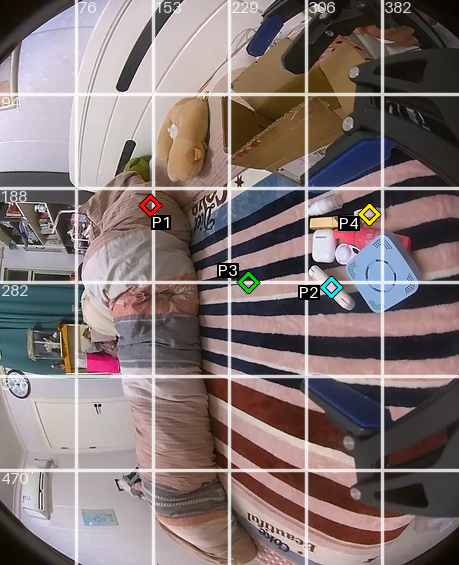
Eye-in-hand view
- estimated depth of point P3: 48.1 cm
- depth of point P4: 22.6 cm
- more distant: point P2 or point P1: Point P1
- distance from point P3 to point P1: 38.0 cm
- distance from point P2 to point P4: 11.3 cm
